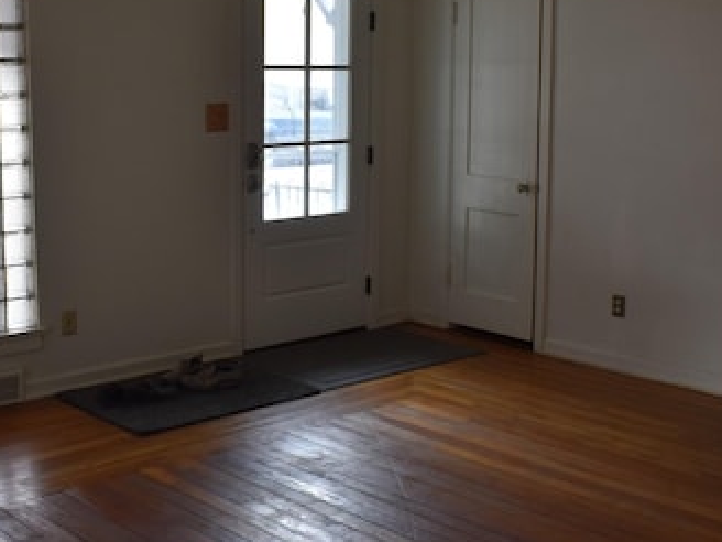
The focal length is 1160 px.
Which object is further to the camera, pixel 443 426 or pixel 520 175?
pixel 520 175

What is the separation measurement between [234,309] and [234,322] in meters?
0.07

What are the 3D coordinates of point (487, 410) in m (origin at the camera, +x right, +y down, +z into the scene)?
(0.54, 0.60, 5.01)

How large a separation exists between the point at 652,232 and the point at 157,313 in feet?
7.74

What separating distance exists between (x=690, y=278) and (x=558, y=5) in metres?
1.48

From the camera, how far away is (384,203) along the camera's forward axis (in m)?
6.40

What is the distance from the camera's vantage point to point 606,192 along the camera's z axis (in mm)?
5606

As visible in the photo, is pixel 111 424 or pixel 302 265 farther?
pixel 302 265

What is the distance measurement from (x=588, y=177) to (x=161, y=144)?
207 centimetres

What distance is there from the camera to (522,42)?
5843 mm

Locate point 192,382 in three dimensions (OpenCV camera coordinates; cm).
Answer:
(-75, 49, 516)

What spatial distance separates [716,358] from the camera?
17.3 feet

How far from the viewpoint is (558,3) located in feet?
18.6

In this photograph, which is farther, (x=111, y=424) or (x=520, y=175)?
(x=520, y=175)

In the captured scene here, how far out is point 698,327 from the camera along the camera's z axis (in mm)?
5325

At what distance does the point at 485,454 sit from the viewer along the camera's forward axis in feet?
14.7

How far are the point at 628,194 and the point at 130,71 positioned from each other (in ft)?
7.86

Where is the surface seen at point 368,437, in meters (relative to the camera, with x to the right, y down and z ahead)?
(0.03, 0.66, 4.65)

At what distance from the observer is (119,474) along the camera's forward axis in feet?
13.7

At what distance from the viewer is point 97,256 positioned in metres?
5.17

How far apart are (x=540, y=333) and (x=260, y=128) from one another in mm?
1768
